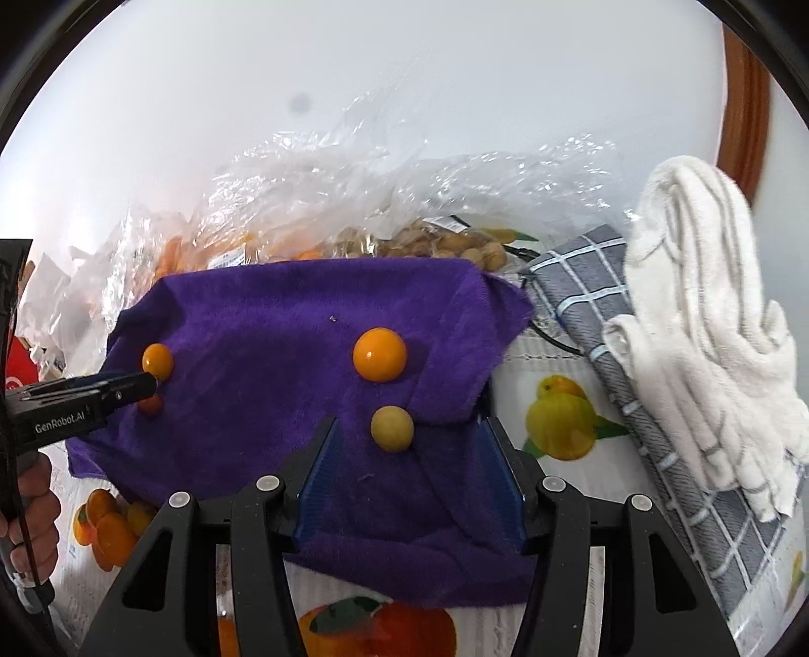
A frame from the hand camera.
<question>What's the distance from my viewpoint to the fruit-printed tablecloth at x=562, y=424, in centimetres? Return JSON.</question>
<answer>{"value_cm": 17.8}</answer>
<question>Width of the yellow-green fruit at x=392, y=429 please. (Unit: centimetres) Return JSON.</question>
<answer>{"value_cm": 2.4}</answer>
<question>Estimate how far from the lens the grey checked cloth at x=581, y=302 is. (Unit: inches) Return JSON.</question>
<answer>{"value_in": 7.8}</answer>
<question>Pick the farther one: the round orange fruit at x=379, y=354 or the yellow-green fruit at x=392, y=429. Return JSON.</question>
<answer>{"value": "round orange fruit"}</answer>
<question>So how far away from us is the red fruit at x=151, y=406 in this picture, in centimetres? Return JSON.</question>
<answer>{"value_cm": 17.8}</answer>
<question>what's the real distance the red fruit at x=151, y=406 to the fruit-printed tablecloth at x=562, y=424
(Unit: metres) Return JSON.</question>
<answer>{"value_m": 0.300}</answer>
